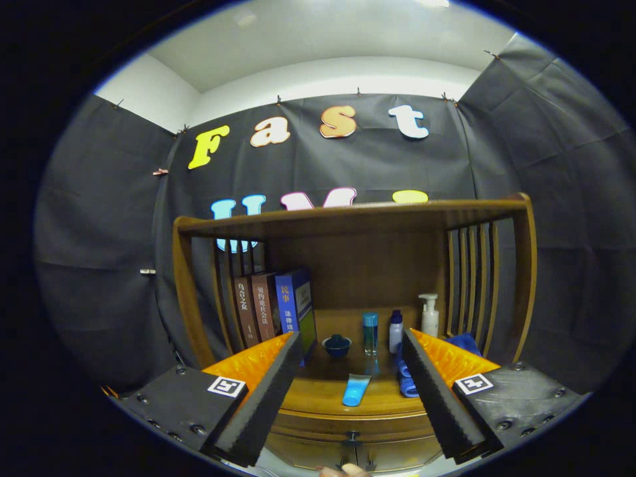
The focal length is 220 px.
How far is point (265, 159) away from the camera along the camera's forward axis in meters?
1.19

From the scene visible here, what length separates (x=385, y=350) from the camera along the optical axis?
505mm

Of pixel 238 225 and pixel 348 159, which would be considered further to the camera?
pixel 348 159

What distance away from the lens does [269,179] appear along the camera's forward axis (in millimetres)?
1157

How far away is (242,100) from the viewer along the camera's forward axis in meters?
1.39

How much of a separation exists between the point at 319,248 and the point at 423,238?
1.024 ft

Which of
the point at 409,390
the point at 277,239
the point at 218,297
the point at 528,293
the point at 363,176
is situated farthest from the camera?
the point at 363,176

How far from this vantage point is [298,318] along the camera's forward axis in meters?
0.48

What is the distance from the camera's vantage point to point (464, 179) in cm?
86.6

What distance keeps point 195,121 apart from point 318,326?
2.11 meters

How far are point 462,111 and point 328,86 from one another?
964 mm

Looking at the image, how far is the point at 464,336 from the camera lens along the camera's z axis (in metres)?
0.37

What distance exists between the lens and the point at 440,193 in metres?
0.89

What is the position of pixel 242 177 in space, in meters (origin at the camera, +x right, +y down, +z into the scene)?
(-0.462, -0.416, 1.201)

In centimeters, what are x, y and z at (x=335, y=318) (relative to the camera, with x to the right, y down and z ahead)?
(4.7, 27.7, 61.1)

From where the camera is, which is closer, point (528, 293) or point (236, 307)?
point (528, 293)

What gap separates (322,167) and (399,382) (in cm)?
106.8
